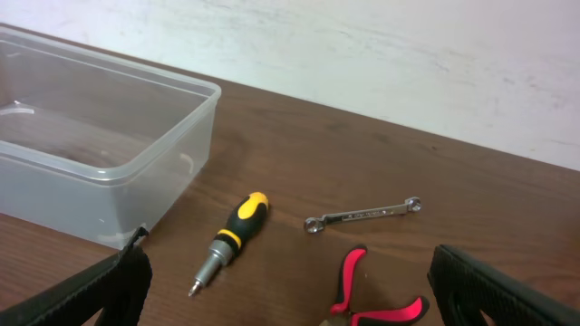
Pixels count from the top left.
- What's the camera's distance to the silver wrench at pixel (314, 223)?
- 0.325 meters
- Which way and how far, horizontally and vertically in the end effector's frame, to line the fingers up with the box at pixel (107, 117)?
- left by 0.233 meters, down by 0.032 meters
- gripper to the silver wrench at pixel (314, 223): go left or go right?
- right
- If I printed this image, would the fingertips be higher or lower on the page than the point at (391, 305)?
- higher
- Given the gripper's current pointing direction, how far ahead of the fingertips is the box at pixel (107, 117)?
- 0.291 meters
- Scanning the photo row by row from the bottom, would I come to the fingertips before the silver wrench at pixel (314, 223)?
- yes
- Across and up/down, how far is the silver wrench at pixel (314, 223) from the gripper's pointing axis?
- right by 0.029 meters, down by 0.125 meters
